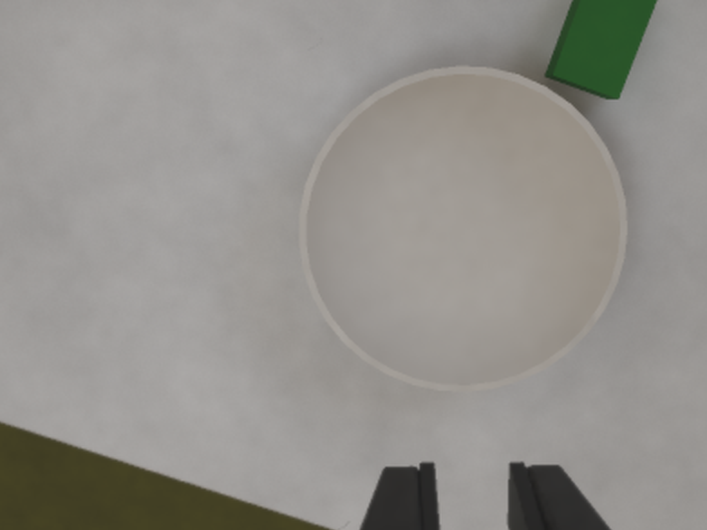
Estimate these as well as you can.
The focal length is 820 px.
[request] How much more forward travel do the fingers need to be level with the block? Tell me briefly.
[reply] Around 9.1 inches to go.
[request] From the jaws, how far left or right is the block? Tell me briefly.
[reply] For the block: 2.7 inches to the right.
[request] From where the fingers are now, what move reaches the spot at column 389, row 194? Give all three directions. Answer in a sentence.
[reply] The fingertips need to go 0.7 inches to the left, 0.5 inches up and 9.7 inches forward.
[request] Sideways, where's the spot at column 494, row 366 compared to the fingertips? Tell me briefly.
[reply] 1.1 inches to the right, roughly.
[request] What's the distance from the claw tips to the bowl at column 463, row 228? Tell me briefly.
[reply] 9.7 inches in a straight line.
